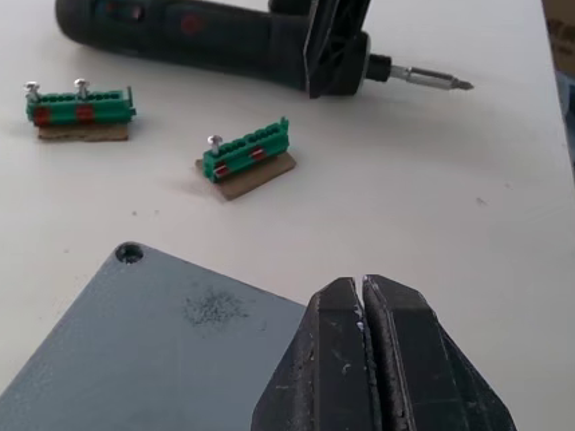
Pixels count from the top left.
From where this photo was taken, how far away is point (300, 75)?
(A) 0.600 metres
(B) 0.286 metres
B
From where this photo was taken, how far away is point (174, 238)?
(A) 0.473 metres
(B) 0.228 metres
B
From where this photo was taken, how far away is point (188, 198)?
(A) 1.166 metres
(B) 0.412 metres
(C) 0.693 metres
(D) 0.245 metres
D
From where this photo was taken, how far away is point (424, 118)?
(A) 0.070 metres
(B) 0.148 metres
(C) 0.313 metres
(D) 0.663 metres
C
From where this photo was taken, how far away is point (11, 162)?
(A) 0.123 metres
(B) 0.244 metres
B
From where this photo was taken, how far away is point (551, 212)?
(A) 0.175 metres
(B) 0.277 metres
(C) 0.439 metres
B
